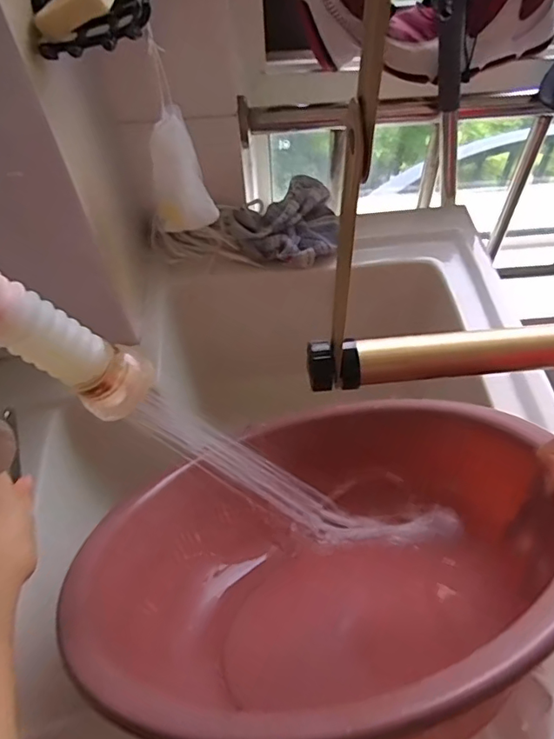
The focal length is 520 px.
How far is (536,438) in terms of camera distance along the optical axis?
397 mm

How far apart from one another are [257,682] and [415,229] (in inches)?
21.41

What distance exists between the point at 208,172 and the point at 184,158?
0.569ft

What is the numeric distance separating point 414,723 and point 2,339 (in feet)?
0.75

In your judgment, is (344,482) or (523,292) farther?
(523,292)

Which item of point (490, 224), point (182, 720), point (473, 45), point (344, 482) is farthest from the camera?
point (490, 224)

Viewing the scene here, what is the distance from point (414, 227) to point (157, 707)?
60.5cm

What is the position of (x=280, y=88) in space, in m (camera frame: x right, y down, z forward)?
(0.005, -0.371, 0.673)

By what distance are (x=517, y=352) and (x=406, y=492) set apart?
22.3 centimetres

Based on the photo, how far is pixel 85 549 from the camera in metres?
0.39

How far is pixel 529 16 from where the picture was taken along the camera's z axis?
24.33 inches

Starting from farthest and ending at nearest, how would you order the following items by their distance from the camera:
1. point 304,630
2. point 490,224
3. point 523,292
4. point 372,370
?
point 490,224 → point 523,292 → point 304,630 → point 372,370

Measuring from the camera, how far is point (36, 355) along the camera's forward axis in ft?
0.80

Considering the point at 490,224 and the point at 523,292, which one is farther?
the point at 490,224

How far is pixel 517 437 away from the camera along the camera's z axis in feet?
1.34

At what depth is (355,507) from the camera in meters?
0.53

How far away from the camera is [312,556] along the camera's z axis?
0.50m

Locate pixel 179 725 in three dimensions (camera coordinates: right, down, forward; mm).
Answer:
(-41, 148, 227)

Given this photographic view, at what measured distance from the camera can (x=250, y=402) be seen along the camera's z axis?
0.74 m

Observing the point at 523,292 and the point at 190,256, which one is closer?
the point at 190,256

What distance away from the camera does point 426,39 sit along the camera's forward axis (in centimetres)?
60.8

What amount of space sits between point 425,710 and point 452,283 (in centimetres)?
49.3

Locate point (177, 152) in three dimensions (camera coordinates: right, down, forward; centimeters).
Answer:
(-8.7, -19.1, 45.2)
